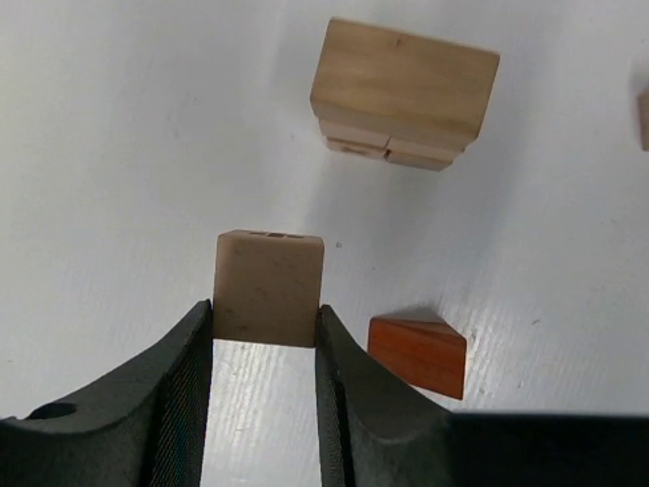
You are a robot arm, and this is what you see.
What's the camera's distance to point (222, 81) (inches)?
11.3 in.
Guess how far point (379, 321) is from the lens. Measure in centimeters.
28.5 cm.
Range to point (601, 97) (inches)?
11.1 in.
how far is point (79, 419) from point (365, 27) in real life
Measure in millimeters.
158 mm.
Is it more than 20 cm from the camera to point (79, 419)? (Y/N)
N.
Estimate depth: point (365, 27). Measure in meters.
0.181 m.
